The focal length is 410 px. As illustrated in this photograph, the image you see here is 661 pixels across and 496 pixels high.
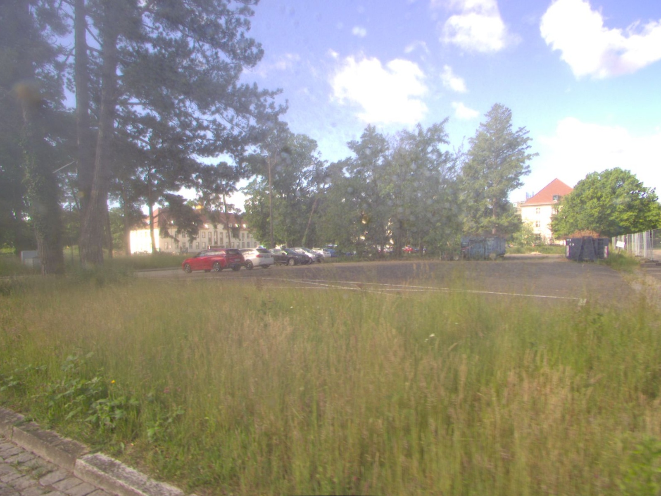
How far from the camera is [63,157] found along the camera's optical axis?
126 feet

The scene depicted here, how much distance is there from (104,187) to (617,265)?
2512cm

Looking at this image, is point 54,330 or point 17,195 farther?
point 17,195

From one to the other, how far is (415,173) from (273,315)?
98.2 feet

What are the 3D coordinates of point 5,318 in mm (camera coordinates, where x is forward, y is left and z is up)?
(6961, 5560, -1161)

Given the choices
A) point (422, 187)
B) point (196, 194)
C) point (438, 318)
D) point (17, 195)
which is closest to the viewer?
point (438, 318)

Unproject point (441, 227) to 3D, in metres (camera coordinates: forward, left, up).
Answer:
(30.51, -8.38, 1.51)

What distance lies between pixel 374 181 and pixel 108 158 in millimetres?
21115

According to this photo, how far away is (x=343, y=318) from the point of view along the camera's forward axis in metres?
5.45

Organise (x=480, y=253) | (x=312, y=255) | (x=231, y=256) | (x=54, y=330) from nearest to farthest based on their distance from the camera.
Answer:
(x=54, y=330), (x=231, y=256), (x=480, y=253), (x=312, y=255)

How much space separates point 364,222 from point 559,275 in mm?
19455

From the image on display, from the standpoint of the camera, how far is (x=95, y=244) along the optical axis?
49.0 ft

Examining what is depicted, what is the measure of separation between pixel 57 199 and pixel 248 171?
8.06m

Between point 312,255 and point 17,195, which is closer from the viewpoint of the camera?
point 312,255

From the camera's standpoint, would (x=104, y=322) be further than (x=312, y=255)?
No

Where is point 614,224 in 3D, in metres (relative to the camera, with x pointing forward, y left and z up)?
(73.50, -51.62, 4.05)

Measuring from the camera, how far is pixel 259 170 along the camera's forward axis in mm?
20253

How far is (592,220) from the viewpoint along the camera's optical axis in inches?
2504

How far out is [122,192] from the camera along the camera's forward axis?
73.9 m

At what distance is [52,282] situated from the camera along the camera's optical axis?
40.7 feet

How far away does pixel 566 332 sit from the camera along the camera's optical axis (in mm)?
4654

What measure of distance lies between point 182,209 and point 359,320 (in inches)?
1560

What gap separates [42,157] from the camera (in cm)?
1470
